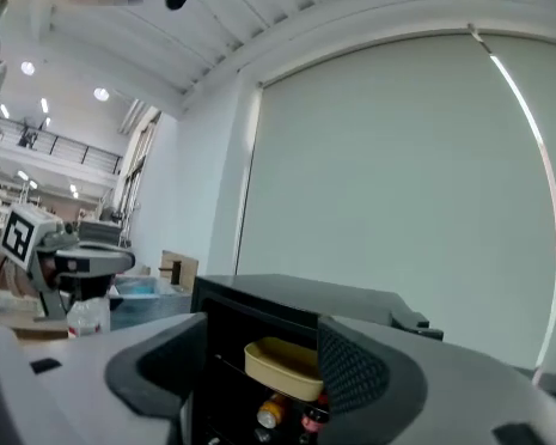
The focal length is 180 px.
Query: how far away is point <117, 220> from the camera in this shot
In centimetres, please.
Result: 232.0
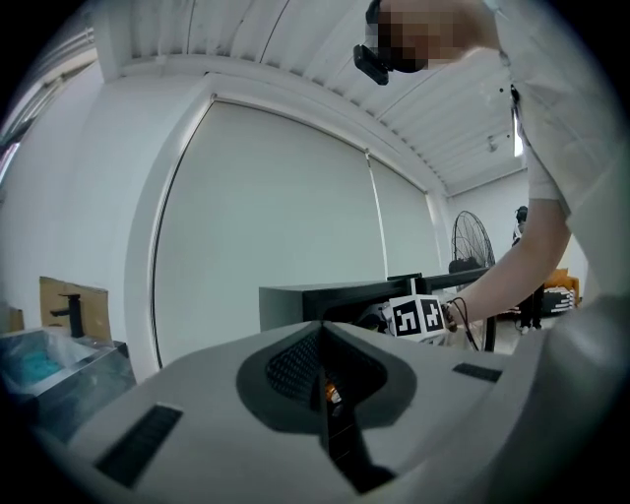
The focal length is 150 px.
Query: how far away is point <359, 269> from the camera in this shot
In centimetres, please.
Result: 124.7
